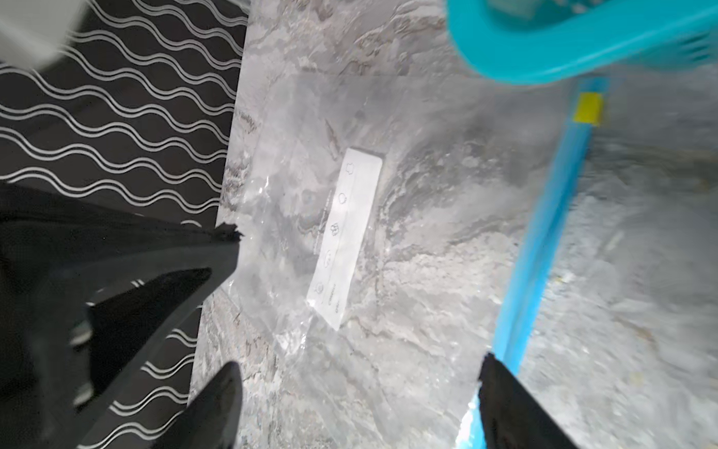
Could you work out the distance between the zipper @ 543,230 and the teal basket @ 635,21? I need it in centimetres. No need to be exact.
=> Straight line: 12 centimetres.
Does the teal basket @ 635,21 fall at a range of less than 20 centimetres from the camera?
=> Yep
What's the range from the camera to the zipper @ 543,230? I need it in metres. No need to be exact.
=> About 0.18 metres from the camera.
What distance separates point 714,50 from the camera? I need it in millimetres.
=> Somewhere near 119 millimetres.
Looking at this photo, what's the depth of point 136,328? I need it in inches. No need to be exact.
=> 5 inches from the camera.
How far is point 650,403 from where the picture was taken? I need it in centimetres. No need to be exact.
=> About 15 centimetres.
